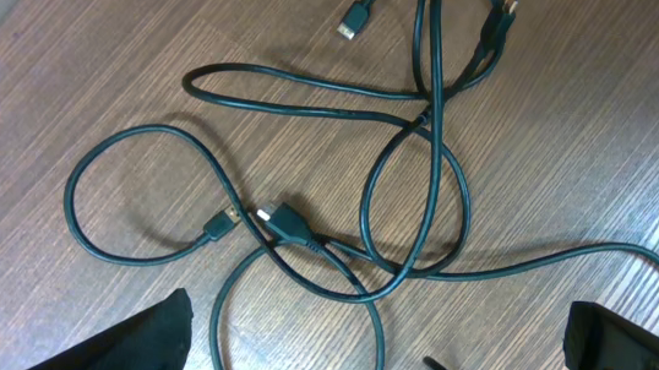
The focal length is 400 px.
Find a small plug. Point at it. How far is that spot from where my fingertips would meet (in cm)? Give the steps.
Where the fingertips would meet: pixel (383, 320), depth ~ 9.5 cm
Small plug: pixel (357, 16), depth ~ 30.1 cm
Forward = object depth - fingertip depth = 30.1 - 9.5 = 20.6 cm
Right of the fingertips ~ -2.1 cm
Down from the fingertips ~ -15.4 cm
Distance = sqrt(forward**2 + right**2 + down**2) = sqrt(20.6**2 + (-2.1)**2 + (-15.4)**2) = 25.8 cm
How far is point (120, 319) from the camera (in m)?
0.292
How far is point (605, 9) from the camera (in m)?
0.301
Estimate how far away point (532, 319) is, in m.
0.273
